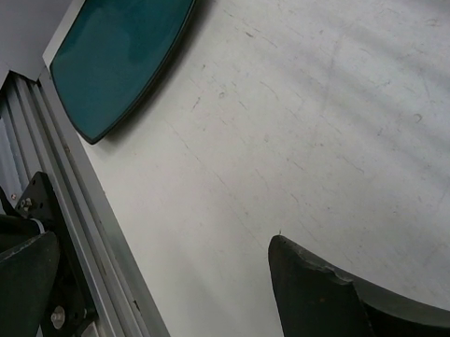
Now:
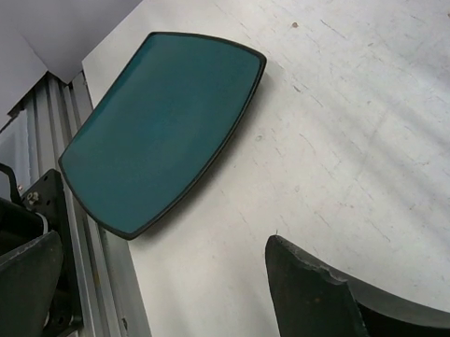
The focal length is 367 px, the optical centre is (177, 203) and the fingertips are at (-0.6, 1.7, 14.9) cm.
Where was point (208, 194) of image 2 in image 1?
[184, 162]
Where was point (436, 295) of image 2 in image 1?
[415, 217]
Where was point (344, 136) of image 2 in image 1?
[303, 74]
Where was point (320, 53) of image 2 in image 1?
out of view
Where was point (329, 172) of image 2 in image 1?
[294, 114]
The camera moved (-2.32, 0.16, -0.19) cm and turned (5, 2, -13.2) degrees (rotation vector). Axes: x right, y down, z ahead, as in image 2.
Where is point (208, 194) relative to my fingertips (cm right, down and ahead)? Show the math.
Match in image 1: (184, 162)
Lens distortion: small
Without the rotation = (184, 162) rotated by (-5, -2, 13.2) degrees = (177, 195)
Disparity in x = 177 - 208 = -31 px
Pixels from centre = 177 - 177 = 0 px
Depth = (focal length × move right - pixels from centre × move ahead) / disparity = (367 × (-2.32) - 0 × (-0.19)) / (-31) = (-851.44 - 0) / (-31) = -851.44 / (-31) = 27.5 cm
Right of the camera = (x - centre x) × depth / focal length = (208 - 177) × 27.5 / 367 = 2.3 cm
Down from the camera = (y - centre y) × depth / focal length = (194 - 203) × 27.5 / 367 = -0.7 cm
Offset = (right, down, depth) - fingertips = (2.3, -0.7, 27.5) - (-0.6, 1.7, 14.9) = (2.9, -2.4, 12.6) cm
Between the fingers? no
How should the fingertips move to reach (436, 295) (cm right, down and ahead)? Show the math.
Match in image 1: (415, 217)
Lens distortion: small
Without the rotation = (415, 217) rotated by (-5, -2, 13.2) degrees = (387, 301)
Disparity in x = 387 - 436 = -49 px
Pixels from centre = 387 - 177 = 210 px
Depth = (focal length × move right - pixels from centre × move ahead) / disparity = (367 × (-2.32) - 210 × (-0.19)) / (-49) = (-851.44 - (-39.9)) / (-49) = -811.54 / (-49) = 16.6 cm
Right of the camera ≈ 11.9 cm
Down from the camera ≈ 4.2 cm
Offset = (right, down, depth) - fingertips = (11.9, 4.2, 16.6) - (-0.6, 1.7, 14.9) = (12.5, 2.5, 1.7) cm
Between the fingers? no
